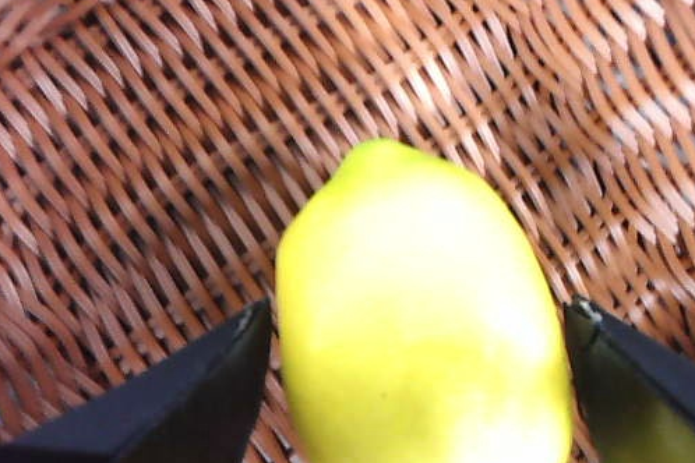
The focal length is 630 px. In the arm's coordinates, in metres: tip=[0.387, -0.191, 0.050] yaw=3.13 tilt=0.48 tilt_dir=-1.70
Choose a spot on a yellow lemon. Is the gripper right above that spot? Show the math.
Yellow lemon: pixel (419, 400)
Going straight down, the gripper lands at: (420, 318)
Offset right in the image: about -0.002 m
Offset up in the image: about -0.012 m
Image right, in the arm's axes = (cos(yaw), sin(yaw)) = (cos(3.13), sin(3.13)) = (-1.000, 0.012)
Image up, in the arm's axes = (-sin(yaw), cos(yaw)) = (-0.012, -1.000)
Move = offset right * image right + offset up * image up = -0.002 * (-1.000, 0.012) + (-0.012) * (-0.012, -1.000) = (0.002, 0.012) m
New position = tip + move = (0.387, -0.191) + (0.002, 0.012) = (0.389, -0.179) m
Distance to move = sqrt(0.002^2 + 0.012^2) = 0.012 m
Lined up (within 0.02 m)? 0.012 < 0.02, so yes
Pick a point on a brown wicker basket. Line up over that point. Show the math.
Brown wicker basket: pixel (592, 64)
Going straight down, the gripper lands at: (420, 318)
Offset right in the image: about 0.041 m
Offset up in the image: about 0.058 m
Image right, in the arm's axes = (cos(yaw), sin(yaw)) = (cos(3.13), sin(3.13)) = (-1.000, 0.012)
Image up, in the arm's axes = (-sin(yaw), cos(yaw)) = (-0.012, -1.000)
Move = offset right * image right + offset up * image up = 0.041 * (-1.000, 0.012) + 0.058 * (-0.012, -1.000) = (-0.042, -0.058) m
New position = tip + move = (0.387, -0.191) + (-0.042, -0.058) = (0.345, -0.249) m
Distance to move = sqrt((-0.042)^2 + (-0.058)^2) = 0.072 m
Already lined up (within 0.02 m)? 0.072 >= 0.02, so no
